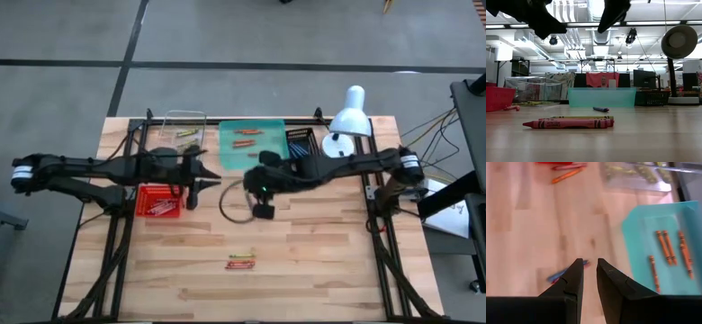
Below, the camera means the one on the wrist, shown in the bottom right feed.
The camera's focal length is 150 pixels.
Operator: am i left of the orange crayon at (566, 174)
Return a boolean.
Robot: False
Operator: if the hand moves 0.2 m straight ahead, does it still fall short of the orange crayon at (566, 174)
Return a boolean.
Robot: True
